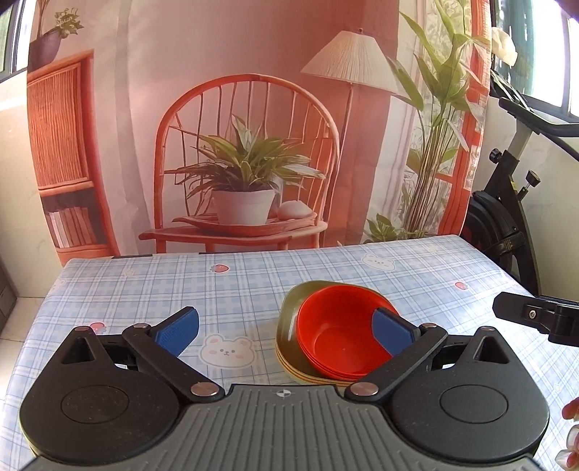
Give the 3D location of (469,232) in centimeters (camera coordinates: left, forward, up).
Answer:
(-69.6, 84.0, 4.8)

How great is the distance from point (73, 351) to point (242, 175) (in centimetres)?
52.5

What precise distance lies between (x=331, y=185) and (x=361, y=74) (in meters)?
0.276

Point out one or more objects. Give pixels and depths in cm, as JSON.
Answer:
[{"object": "floor lamp", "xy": [351, 62], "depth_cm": 46.6}, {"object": "red rattan chair", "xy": [241, 233], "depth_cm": 63.1}, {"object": "tabletop", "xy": [152, 290], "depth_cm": 38.0}, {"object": "exercise bike", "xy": [514, 203], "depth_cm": 63.7}, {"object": "potted plant", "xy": [246, 181], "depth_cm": 56.9}]

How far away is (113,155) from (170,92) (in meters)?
0.176

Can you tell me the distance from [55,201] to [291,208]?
0.585m

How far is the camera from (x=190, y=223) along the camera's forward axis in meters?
0.596

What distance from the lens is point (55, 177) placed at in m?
0.433

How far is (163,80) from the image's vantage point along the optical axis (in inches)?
16.23

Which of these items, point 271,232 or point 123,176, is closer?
point 123,176

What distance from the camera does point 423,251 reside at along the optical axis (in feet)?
1.756

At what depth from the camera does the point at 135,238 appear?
575mm

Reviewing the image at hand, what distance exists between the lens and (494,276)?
0.461 metres

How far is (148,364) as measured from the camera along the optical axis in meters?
0.069

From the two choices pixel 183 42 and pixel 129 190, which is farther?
pixel 129 190

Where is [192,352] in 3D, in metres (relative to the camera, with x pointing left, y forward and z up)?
(0.110, 0.297, -0.130)

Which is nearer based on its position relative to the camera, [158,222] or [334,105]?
[334,105]

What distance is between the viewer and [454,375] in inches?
2.24
